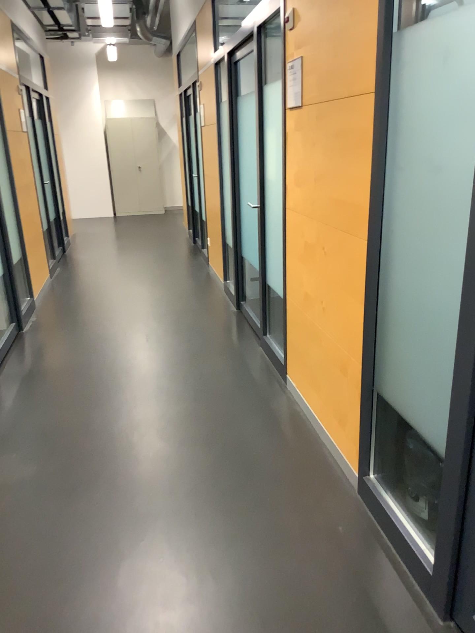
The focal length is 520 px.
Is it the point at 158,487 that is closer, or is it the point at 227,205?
the point at 158,487

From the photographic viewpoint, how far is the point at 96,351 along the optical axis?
12.6ft

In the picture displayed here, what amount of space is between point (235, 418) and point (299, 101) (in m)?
1.64

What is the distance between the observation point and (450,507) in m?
1.48

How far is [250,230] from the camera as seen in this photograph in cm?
412

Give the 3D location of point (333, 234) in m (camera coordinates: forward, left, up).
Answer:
(2.22, -0.41, 0.32)

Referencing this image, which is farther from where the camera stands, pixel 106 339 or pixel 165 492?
pixel 106 339

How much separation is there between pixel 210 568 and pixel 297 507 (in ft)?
1.54

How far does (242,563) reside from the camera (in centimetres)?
187

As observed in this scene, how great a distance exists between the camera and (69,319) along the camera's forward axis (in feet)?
14.9

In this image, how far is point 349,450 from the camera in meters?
2.25

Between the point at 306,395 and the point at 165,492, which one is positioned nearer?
the point at 165,492

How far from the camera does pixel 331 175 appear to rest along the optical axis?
2191mm

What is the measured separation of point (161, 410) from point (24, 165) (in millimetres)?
2892

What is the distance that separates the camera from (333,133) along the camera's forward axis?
2125 mm

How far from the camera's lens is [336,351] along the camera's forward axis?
7.52ft

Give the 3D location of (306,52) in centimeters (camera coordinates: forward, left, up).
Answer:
(226, -30, 111)

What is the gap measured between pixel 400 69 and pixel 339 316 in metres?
0.97

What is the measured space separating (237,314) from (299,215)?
206 centimetres

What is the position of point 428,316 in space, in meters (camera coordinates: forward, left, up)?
(1.57, -0.57, -0.02)

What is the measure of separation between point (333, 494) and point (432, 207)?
4.31ft

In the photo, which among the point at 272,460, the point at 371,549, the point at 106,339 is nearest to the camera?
the point at 371,549

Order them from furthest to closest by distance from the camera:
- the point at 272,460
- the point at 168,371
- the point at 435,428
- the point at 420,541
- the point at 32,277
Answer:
the point at 32,277 → the point at 168,371 → the point at 272,460 → the point at 420,541 → the point at 435,428
